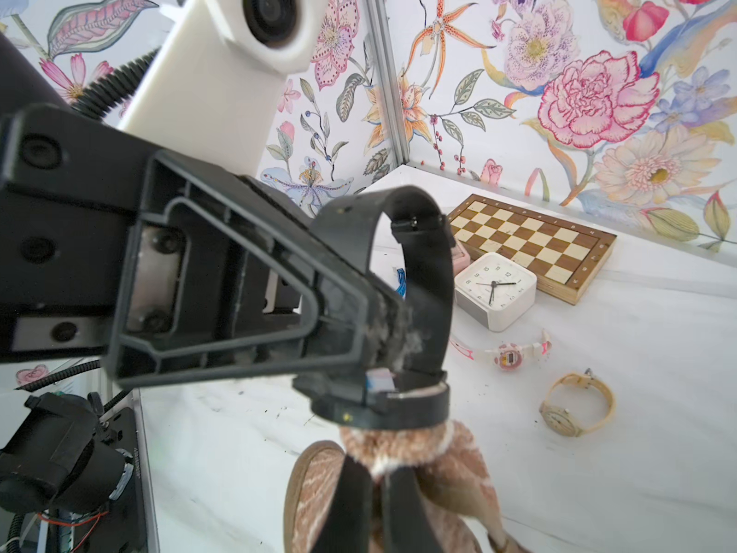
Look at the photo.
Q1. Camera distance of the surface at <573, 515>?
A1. The distance between the lens and the surface at <573, 515> is 27.4 centimeters.

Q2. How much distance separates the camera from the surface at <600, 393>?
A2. The surface at <600, 393> is at a depth of 33.3 centimeters.

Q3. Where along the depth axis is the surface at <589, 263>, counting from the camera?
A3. In this image, the depth of the surface at <589, 263> is roughly 41.6 centimeters.

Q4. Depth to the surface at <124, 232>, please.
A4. The camera is separated from the surface at <124, 232> by 8.6 centimeters.

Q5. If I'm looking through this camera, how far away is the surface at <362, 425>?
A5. The distance from the camera to the surface at <362, 425> is 7.0 centimeters.

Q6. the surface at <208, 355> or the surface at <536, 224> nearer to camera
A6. Looking at the surface at <208, 355> and the surface at <536, 224>, the camera sits closer to the surface at <208, 355>.

